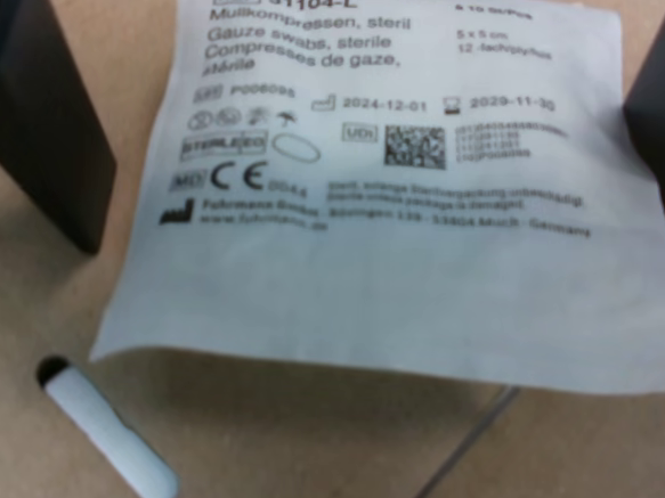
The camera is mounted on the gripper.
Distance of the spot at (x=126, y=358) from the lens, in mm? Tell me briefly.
The spot at (x=126, y=358) appears at a camera distance of 115mm.
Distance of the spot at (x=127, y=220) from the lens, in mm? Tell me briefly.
The spot at (x=127, y=220) appears at a camera distance of 123mm.
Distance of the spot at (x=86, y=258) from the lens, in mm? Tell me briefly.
The spot at (x=86, y=258) appears at a camera distance of 122mm.
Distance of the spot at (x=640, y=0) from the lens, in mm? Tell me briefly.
The spot at (x=640, y=0) appears at a camera distance of 165mm.
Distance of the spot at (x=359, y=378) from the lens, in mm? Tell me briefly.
The spot at (x=359, y=378) appears at a camera distance of 117mm.
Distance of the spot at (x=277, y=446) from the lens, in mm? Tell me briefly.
The spot at (x=277, y=446) appears at a camera distance of 110mm.
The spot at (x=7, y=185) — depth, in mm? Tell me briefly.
In this image, the depth of the spot at (x=7, y=185) is roughly 127mm.
